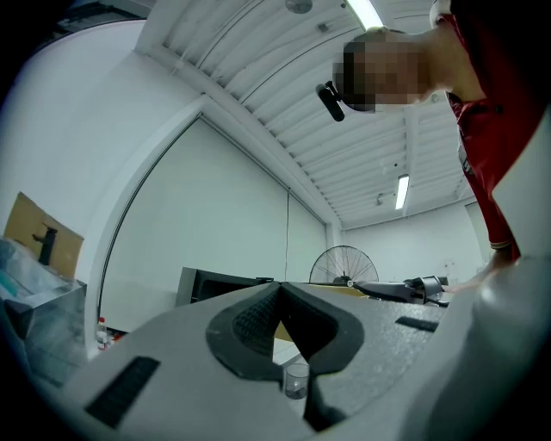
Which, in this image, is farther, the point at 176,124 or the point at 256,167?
the point at 256,167

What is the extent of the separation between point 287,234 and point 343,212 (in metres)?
2.289

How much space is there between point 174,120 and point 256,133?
1052 millimetres

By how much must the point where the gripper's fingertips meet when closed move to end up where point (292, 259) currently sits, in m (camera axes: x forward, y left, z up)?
(1.803, -0.225, -0.559)

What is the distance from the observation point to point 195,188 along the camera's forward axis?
1.057 m

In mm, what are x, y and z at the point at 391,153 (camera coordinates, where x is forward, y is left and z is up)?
(1695, -2007, 1157)

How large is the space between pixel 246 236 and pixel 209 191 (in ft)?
1.980

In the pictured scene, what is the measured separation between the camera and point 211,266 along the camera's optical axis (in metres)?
1.012

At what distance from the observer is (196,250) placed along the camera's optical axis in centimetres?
95.2

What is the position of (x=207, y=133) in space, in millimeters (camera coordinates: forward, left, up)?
(1258, 824, 1022)

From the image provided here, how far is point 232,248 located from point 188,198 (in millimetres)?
620

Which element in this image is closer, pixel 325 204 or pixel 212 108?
pixel 212 108

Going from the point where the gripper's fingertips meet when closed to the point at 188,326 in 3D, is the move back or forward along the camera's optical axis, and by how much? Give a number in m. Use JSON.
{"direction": "back", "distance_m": 0.063}

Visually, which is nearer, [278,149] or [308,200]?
[278,149]

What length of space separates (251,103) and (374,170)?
2.402 metres

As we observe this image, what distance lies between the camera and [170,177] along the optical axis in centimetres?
89.5

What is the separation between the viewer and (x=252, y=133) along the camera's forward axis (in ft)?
5.035

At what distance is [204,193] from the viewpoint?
112.1 cm

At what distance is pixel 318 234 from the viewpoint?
9.667 ft

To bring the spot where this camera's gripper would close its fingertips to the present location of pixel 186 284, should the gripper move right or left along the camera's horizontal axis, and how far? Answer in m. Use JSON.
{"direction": "left", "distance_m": 0.417}

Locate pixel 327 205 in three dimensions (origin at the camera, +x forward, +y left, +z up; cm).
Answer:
(309.4, -125.9, 35.0)

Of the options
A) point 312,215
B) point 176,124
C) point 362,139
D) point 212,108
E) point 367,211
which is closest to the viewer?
point 176,124

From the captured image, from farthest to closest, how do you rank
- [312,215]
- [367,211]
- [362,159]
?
[367,211] → [312,215] → [362,159]

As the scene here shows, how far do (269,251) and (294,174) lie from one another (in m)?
1.368

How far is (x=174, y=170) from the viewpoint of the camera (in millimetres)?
927

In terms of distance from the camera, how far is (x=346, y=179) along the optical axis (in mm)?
2429

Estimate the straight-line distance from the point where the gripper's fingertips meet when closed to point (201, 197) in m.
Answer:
1.236
